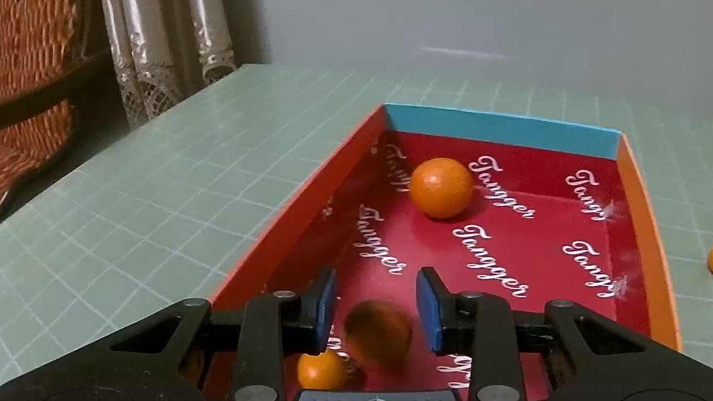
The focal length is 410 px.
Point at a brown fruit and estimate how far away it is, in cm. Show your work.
Location: (376, 325)
Edges: (343, 329), (411, 338)
Size in the image = √((411 - 343)² + (338 - 329)²) = 69 px
Physical size ≈ 3.1 cm
Distance = focal length · physical size / size in the image = 410 · 3.1 / 69 = 18.4 cm
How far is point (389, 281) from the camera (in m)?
0.218
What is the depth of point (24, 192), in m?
0.536
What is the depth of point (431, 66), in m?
0.547
